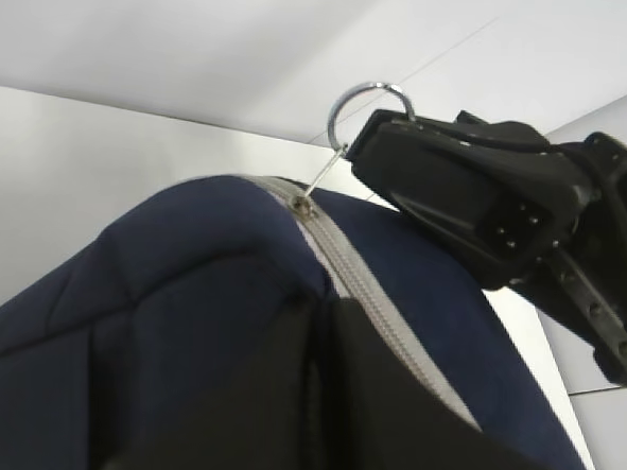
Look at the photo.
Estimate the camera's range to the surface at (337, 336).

10.0 cm

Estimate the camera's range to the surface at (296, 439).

6.6 cm

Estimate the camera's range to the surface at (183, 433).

6.5 cm

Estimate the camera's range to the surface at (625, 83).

57.0 cm

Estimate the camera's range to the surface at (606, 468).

71.9 cm

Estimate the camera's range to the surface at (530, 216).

17.1 cm

